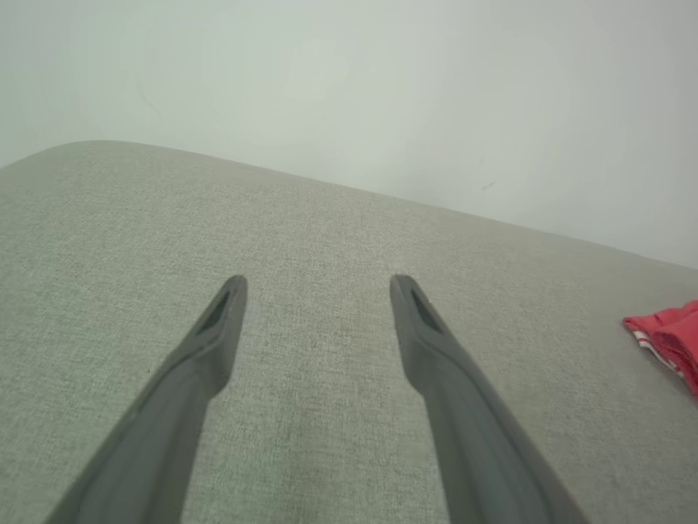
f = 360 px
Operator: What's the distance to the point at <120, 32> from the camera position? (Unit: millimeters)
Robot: 485 mm
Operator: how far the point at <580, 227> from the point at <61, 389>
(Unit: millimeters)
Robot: 789 mm
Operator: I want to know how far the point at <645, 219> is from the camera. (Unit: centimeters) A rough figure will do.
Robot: 68 cm
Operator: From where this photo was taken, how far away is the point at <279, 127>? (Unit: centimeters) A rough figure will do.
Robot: 57 cm
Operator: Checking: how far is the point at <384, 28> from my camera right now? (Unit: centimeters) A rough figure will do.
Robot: 51 cm
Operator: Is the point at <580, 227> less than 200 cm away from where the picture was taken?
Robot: yes
